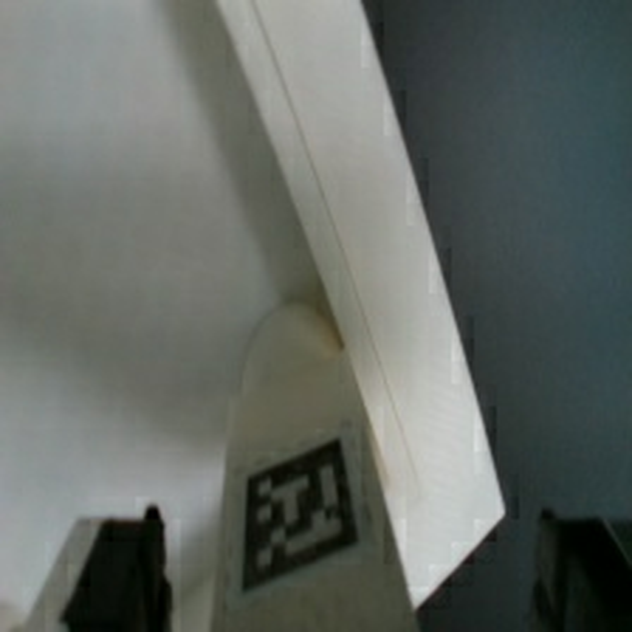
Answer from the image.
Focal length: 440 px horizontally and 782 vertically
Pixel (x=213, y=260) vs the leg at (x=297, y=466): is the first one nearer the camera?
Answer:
no
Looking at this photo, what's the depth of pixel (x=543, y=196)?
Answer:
14.5cm
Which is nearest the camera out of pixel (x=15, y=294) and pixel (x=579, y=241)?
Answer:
pixel (x=15, y=294)
